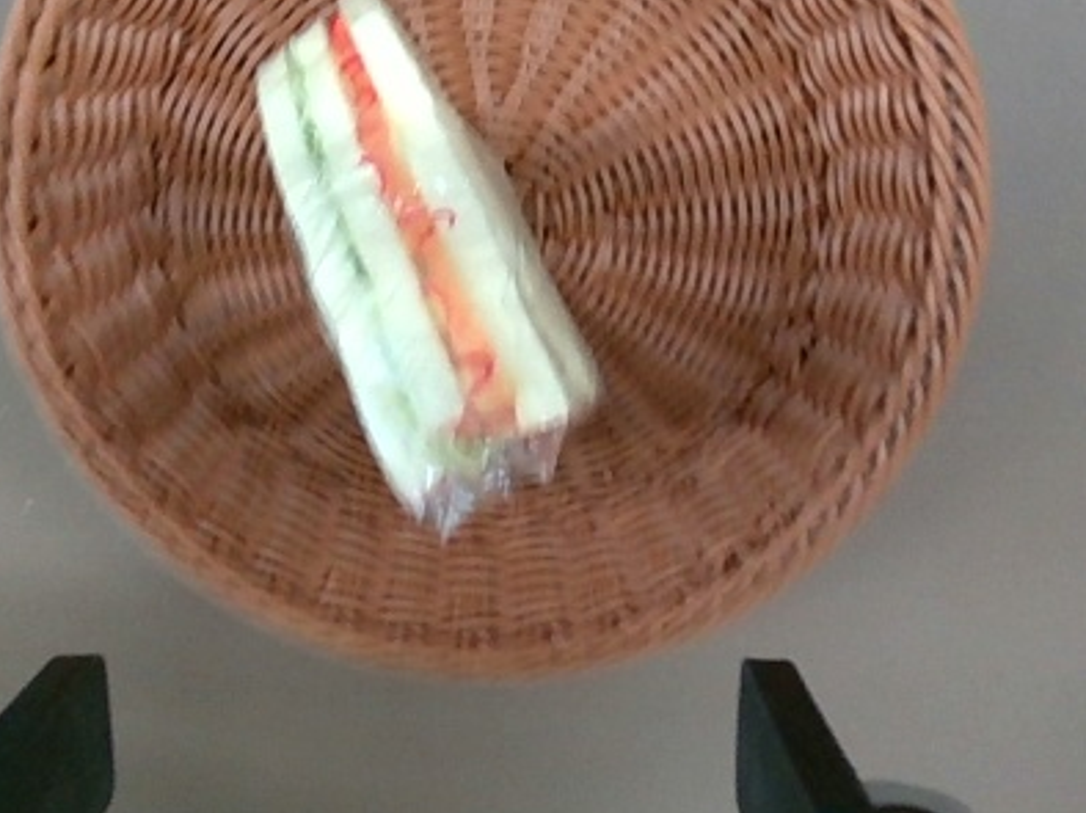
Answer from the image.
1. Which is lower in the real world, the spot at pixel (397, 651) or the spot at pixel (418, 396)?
The spot at pixel (397, 651).
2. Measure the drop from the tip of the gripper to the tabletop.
0.218 meters.
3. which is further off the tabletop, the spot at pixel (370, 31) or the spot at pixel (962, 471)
The spot at pixel (370, 31).
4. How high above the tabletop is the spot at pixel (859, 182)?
0.026 meters.
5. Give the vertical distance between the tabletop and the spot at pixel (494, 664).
0.055 meters.
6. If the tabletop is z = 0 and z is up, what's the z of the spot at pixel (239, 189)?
0.016 meters.
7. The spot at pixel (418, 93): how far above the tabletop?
0.064 meters.
